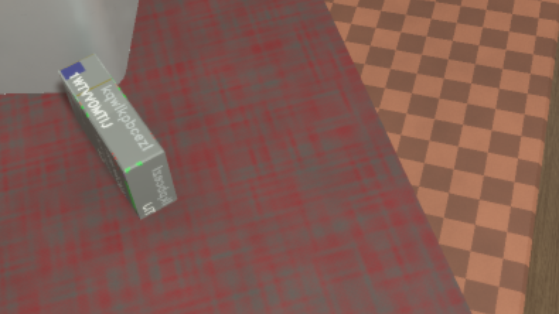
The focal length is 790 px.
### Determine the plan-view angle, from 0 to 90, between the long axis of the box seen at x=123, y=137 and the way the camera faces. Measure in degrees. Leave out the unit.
30

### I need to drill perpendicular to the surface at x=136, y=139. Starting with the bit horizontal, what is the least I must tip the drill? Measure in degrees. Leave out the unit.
90

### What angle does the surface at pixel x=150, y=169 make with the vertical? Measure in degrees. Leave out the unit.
0

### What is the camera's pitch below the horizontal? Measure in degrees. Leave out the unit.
54

